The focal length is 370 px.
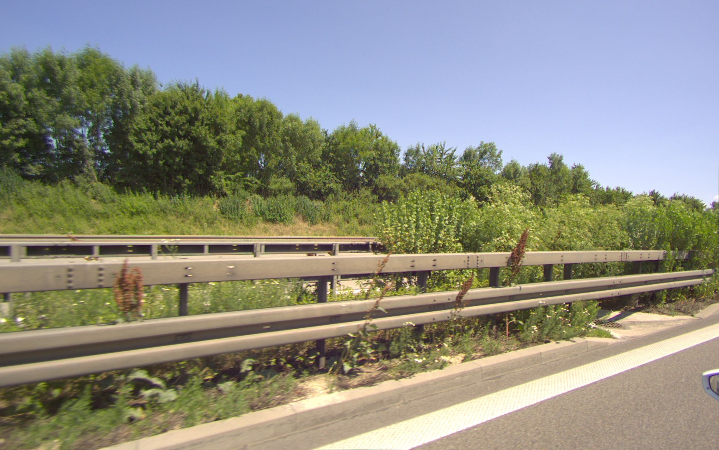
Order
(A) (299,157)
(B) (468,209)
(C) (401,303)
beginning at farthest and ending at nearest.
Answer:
(A) (299,157) > (B) (468,209) > (C) (401,303)

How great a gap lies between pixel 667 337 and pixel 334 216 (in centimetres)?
2666

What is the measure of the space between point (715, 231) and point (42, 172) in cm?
3255

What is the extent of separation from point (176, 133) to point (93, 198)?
6.61 m

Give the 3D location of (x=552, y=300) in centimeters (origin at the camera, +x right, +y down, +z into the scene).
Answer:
(279, 102, 539)

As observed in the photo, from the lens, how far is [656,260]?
770 centimetres

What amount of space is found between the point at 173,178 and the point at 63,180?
616cm

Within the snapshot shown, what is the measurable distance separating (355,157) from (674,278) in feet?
110

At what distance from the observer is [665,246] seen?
805 centimetres

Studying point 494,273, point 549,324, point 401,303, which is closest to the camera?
point 401,303

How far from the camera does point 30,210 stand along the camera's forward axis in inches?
803

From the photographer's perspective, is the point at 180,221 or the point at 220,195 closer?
the point at 180,221

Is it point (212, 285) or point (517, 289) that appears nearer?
point (212, 285)

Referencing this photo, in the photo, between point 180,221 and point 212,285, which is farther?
point 180,221

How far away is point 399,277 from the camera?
6708mm

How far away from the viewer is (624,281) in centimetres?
664

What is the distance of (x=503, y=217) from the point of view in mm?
7062

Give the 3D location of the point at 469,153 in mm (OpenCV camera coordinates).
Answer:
(12903, -8603, 44569)

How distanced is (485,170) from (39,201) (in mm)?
38893

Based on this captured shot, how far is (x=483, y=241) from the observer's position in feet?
21.0

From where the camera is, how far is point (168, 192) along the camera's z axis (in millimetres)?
25247

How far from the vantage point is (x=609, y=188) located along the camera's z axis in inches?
2359

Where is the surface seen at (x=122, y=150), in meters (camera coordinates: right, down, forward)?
(-16.62, -5.11, 25.54)
